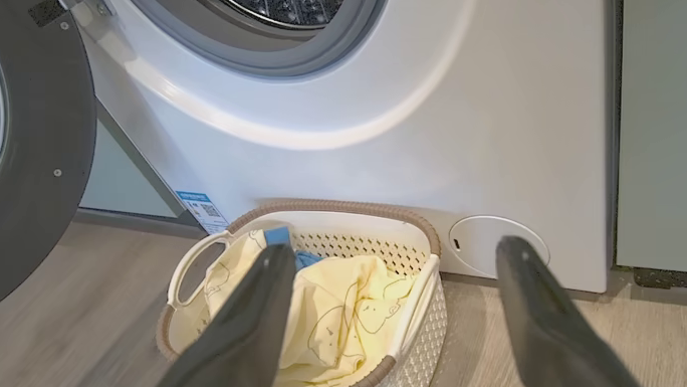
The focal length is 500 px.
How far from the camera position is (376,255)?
1.953 ft

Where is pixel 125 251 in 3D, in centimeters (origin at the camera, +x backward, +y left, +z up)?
(-97.9, 41.2, -11.1)

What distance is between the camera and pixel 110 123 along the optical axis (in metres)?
0.707

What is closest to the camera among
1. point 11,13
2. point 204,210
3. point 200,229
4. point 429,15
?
point 429,15

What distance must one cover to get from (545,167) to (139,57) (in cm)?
46.2

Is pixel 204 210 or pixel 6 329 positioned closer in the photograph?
pixel 204 210

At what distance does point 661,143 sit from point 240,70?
0.406m

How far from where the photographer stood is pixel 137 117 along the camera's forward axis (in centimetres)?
65.2

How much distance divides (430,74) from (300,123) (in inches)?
7.11

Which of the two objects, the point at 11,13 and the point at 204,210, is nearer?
the point at 11,13

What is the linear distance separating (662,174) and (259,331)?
1.300ft

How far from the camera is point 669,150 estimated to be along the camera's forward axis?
35.4 cm

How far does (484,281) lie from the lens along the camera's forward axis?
60.2cm

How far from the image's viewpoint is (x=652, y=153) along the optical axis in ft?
1.186

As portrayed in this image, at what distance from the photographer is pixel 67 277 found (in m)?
0.987

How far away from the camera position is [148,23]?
541 mm

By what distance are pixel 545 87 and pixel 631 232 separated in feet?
0.569

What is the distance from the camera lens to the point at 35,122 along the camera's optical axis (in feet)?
1.672

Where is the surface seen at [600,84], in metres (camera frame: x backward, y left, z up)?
(-0.342, -0.188, 0.080)

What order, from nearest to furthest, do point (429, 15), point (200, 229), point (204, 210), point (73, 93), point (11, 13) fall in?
point (429, 15), point (11, 13), point (73, 93), point (204, 210), point (200, 229)

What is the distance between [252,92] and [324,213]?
0.162 m

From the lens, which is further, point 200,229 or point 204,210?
point 200,229

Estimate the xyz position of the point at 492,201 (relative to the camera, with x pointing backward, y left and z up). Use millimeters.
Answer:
(-480, -149, -8)
